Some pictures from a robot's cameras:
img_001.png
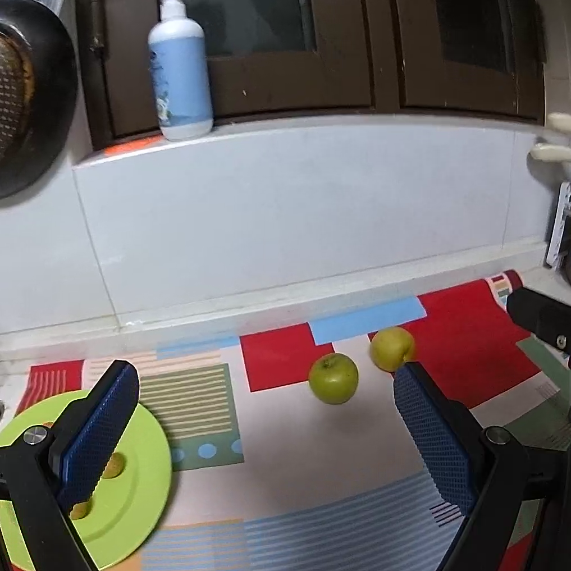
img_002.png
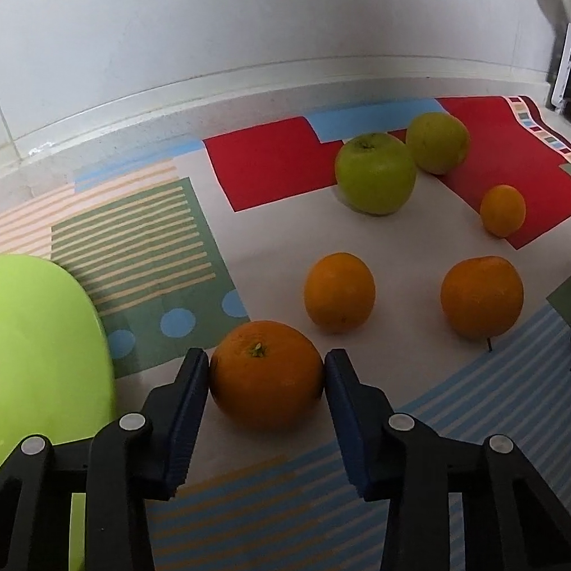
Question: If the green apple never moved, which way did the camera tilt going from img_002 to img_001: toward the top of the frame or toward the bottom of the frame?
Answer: Toward the top of the frame.

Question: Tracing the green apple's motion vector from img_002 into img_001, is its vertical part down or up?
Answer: Down.

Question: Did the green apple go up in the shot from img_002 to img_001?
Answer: No.

